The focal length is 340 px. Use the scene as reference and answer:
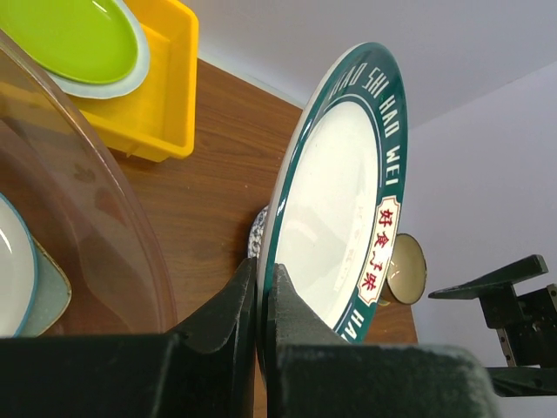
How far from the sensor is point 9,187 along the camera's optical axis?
0.962 ft

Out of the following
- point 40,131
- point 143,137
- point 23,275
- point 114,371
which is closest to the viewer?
point 114,371

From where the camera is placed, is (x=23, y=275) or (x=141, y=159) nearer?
(x=23, y=275)

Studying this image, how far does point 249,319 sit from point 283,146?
1.940 ft

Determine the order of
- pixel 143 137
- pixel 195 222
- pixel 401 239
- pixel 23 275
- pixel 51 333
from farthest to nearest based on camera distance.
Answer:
pixel 401 239, pixel 195 222, pixel 143 137, pixel 51 333, pixel 23 275

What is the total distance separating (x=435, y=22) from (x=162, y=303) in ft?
2.16

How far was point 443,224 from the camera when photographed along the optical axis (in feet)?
2.93

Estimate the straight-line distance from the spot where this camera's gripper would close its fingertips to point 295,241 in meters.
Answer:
0.03

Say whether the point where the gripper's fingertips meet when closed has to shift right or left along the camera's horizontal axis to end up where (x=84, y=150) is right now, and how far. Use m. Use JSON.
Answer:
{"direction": "left", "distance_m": 0.136}

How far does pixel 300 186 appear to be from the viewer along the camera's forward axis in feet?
0.55

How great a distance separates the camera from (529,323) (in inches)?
14.59

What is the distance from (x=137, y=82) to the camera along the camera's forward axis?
423mm

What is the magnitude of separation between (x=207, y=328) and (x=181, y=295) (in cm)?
37.6

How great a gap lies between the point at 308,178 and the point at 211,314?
10.1 cm

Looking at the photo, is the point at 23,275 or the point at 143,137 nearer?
the point at 23,275

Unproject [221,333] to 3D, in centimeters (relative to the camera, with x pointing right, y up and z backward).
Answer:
(-1.4, -2.6, -7.3)

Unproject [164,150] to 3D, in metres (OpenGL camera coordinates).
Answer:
(-0.142, 0.073, -0.399)

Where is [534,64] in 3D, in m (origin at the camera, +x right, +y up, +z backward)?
(0.571, 0.336, -0.764)

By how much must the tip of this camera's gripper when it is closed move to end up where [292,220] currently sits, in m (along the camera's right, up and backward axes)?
(0.012, 0.020, -0.019)

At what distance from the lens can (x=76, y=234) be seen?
303 mm

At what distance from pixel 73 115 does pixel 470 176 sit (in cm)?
88.4

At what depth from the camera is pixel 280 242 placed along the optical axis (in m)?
0.16

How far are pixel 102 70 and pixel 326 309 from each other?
378 mm

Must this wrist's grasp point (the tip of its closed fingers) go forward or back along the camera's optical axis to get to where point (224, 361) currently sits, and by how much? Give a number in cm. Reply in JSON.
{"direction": "back", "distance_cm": 8.2}

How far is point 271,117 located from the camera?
66.5 centimetres

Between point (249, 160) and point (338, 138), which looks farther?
point (249, 160)

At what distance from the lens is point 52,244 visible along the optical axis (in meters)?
0.31
